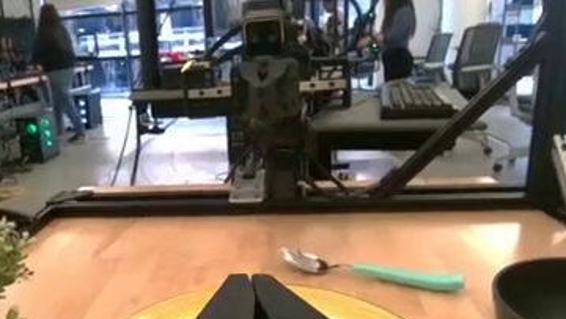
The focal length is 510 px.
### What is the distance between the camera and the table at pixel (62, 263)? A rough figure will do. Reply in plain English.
The depth is 58 cm.

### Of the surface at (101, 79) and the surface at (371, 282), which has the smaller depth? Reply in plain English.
The surface at (371, 282).

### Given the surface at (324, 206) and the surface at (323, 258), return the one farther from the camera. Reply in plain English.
The surface at (324, 206) sits farther back.

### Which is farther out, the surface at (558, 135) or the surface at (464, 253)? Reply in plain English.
The surface at (558, 135) is deeper.

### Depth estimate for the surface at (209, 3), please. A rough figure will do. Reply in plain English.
I'd estimate 113 cm.

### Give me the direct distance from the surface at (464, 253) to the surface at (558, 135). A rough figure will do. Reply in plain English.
It's about 23 cm.

